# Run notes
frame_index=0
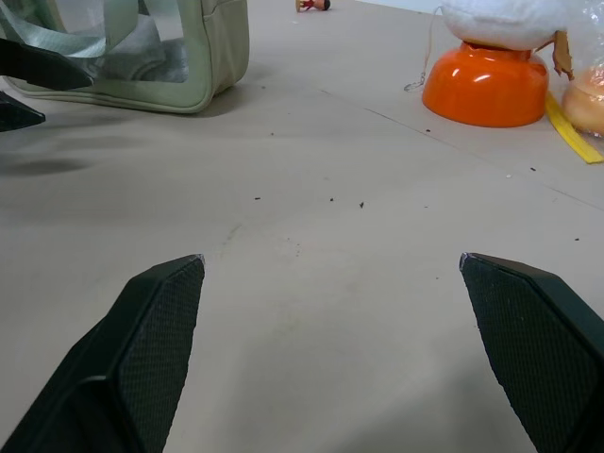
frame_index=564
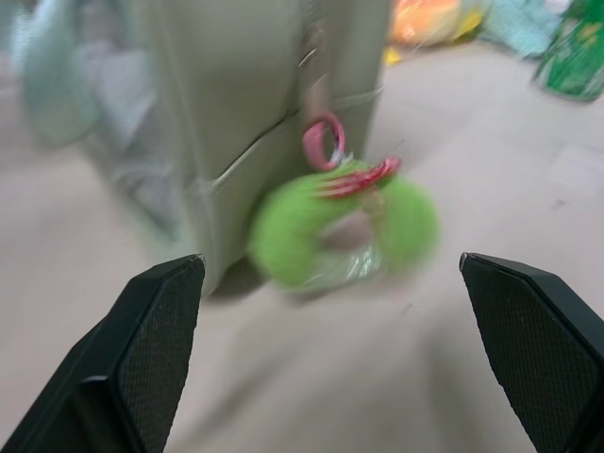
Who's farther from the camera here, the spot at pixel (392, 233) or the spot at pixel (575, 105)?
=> spot at pixel (575, 105)
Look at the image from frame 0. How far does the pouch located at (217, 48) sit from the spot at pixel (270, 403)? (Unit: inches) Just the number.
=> 11.0
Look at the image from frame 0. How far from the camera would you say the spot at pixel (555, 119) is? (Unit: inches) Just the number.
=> 12.2
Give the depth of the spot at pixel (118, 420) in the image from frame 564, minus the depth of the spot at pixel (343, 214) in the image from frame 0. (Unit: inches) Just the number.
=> -6.5
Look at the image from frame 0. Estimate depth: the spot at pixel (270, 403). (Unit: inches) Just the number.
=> 5.1
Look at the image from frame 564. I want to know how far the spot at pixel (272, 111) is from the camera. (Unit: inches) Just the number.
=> 5.2
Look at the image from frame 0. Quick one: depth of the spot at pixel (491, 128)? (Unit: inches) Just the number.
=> 12.2
